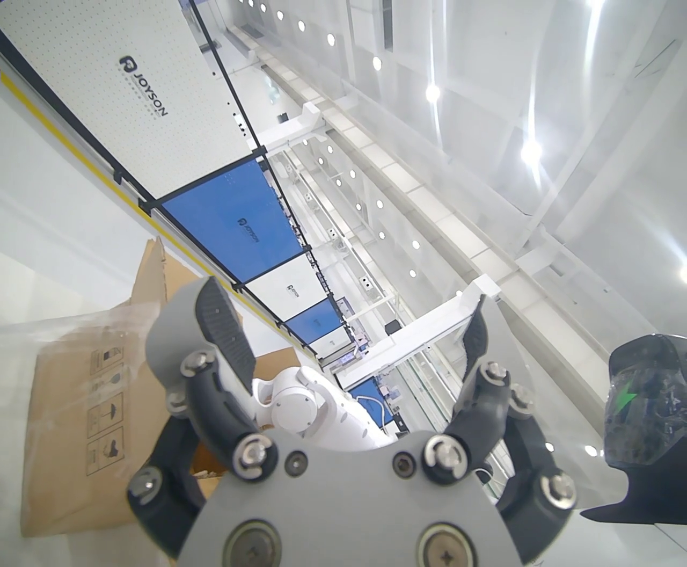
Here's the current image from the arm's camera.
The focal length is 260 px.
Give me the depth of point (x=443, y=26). approx. 4.02 m
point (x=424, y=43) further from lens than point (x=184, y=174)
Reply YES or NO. YES
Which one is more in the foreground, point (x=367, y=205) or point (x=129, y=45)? point (x=129, y=45)
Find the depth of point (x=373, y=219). approx. 8.00 m
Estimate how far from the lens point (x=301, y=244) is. approx. 3.40 m
